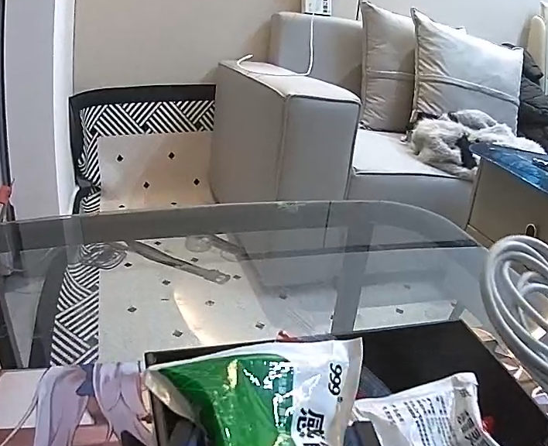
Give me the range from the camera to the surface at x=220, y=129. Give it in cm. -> That's 161.1cm.
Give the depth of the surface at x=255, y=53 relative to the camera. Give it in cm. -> Looks like 169.6cm.
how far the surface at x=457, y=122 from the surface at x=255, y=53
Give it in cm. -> Just about 76.8cm.
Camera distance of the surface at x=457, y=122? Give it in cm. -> Somewhere near 139.9cm.
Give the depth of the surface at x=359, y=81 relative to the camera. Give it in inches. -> It's roughly 66.8in from the lens.
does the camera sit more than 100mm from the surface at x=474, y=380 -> Yes.
